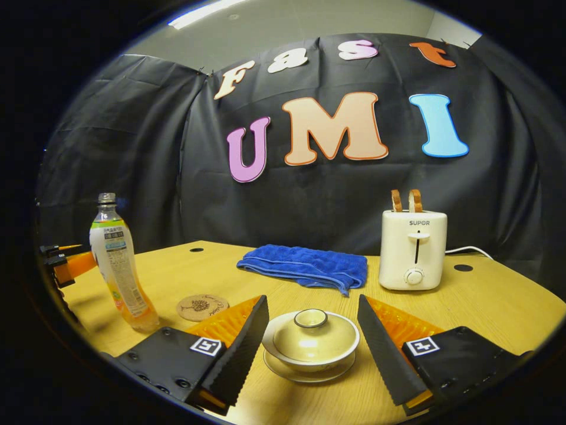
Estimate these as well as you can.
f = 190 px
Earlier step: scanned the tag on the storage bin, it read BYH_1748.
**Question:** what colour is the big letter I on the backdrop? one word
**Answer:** Blue

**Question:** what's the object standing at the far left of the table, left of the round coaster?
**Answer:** It's a plastic drink bottle with a label.

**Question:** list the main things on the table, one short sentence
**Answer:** There's a drink bottle, a round coaster, a folded towel, a lidded bowl-like cup on a saucer, and a toaster with bread in it.

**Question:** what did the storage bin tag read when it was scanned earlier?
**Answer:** BYH_1748

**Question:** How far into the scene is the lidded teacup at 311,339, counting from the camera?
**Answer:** 12.3 cm.

